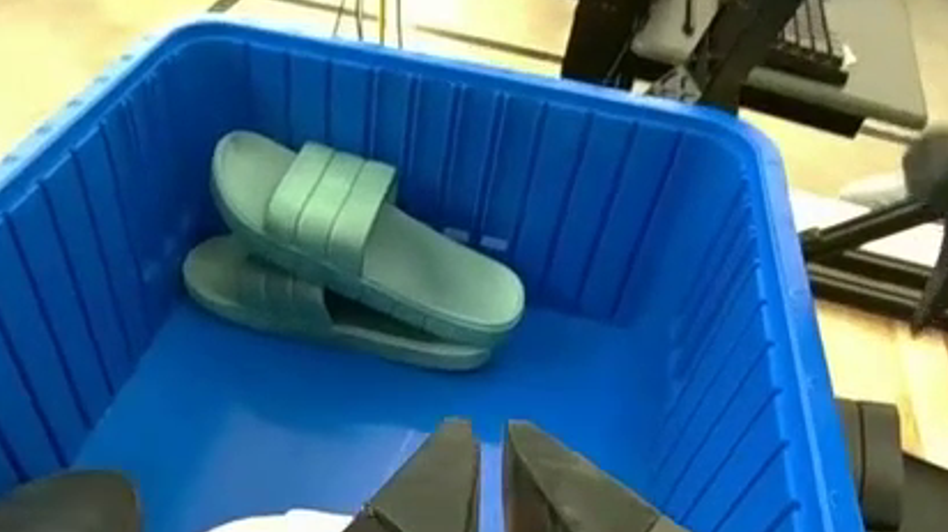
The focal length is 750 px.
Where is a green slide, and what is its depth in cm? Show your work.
Position in the image: (316, 219)
Endpoints: (214, 164), (523, 301)
Span in the image = sqrt((523 - 214)^2 + (301 - 164)^2) = 338 px
Real span: about 25.1 cm
Depth = focal length * real span / span in the image = 750 * 25.1 / 338 = 55.7 cm
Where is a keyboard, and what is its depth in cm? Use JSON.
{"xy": [808, 51], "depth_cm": 86.4}
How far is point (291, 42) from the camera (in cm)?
54.4
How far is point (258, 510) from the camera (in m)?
0.48
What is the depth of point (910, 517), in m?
0.50
